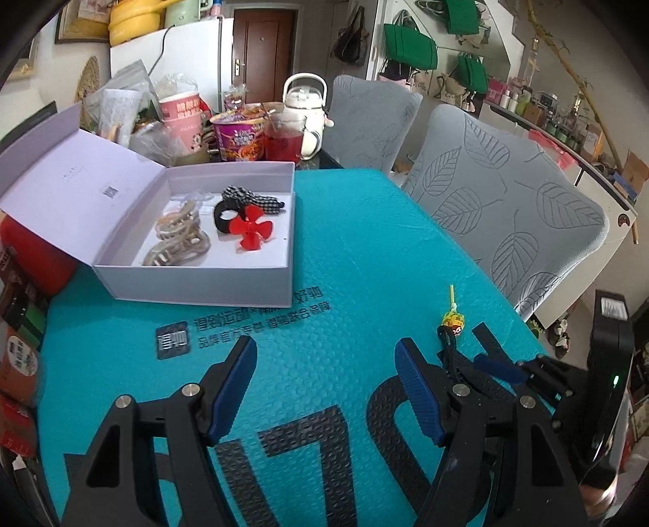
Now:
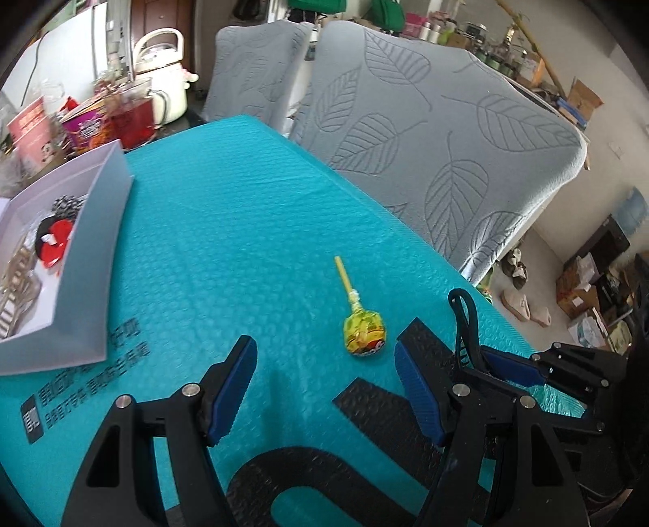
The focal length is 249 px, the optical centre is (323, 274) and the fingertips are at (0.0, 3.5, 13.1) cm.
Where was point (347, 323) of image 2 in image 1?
[449, 313]
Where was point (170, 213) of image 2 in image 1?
[333, 228]
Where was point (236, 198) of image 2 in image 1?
[378, 231]
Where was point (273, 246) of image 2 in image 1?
[405, 266]
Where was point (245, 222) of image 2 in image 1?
[386, 248]
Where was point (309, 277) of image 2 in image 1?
[426, 288]
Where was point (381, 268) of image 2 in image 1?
[466, 292]
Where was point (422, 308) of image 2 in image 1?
[488, 318]
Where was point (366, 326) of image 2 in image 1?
[455, 318]
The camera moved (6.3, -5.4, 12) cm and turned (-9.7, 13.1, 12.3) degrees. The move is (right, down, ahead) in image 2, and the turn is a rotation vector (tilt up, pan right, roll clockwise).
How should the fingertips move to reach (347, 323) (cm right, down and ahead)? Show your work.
In image 1: (449, 313)
Lens distortion: noticeable, but triangulation still works here
Corrected for the turn = (449, 313) rotated by (9.7, -13.1, -12.3) degrees = (384, 250)
Parallax in y = 250 - 323 = -73 px
Pixels from centre = 250 - 274 = -24 px
Depth = (focal length × move down - pixels from centre × move ahead) / parallax = (249 × (-5.4) - (-24) × 12) / (-73) = (-1344.6 - (-288)) / (-73) = -1056.6 / (-73) = 14.5 cm
Right of the camera = (x - centre x) × depth / focal length = (347 - 323) × 14.5 / 249 = 1.4 cm
Down from the camera = (y - centre y) × depth / focal length = (323 - 274) × 14.5 / 249 = 2.9 cm
From the fingertips = (right, down, depth) - fingertips = (1.4, 2.9, 14.5) - (0.0, 3.5, 13.1) = (1.4, -0.6, 1.4) cm
Between the fingers? maybe
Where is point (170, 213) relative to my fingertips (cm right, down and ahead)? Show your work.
In image 1: (333, 228)
Lens distortion: too large to triangulate
Depth by eye ≈ 19.3 cm
Right of the camera ≈ -14.1 cm
Down from the camera ≈ -5.5 cm
From the fingertips = (right, down, depth) - fingertips = (-14.1, -5.5, 19.3) - (0.0, 3.5, 13.1) = (-14.1, -9.0, 6.2) cm
Between the fingers? no
